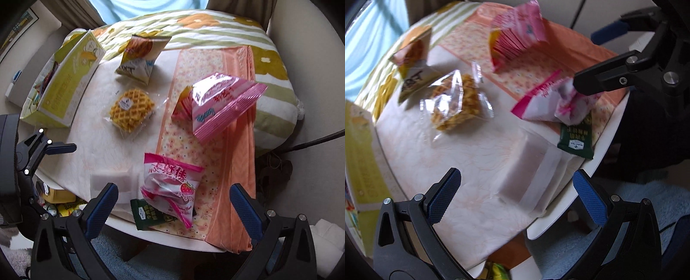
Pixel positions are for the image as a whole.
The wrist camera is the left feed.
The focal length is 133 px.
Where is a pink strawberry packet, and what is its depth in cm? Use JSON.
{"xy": [170, 185], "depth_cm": 15.1}
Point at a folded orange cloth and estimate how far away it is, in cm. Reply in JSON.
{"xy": [239, 172], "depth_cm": 14.0}
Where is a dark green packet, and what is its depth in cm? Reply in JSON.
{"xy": [148, 215], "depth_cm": 17.9}
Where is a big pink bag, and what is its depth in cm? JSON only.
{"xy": [218, 106], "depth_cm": 14.0}
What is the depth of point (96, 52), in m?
0.285
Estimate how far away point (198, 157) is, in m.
0.203
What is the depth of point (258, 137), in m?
0.410
